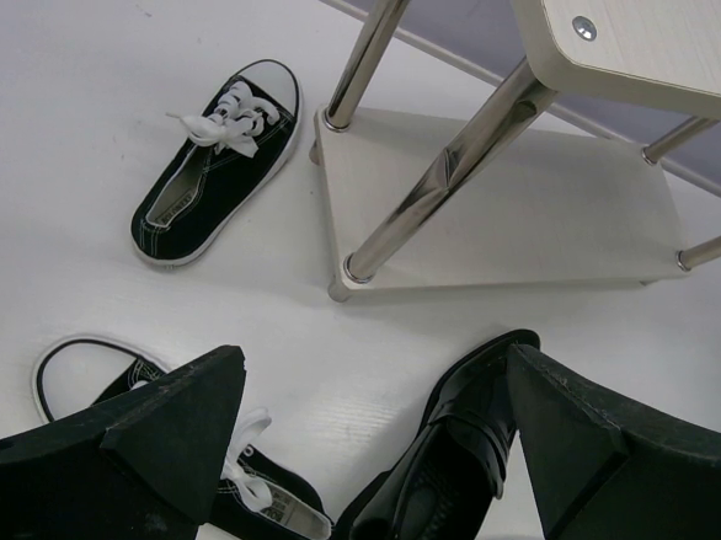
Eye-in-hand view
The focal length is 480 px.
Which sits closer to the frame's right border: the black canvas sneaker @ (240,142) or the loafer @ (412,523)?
the loafer
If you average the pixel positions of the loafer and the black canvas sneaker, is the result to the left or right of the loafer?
left
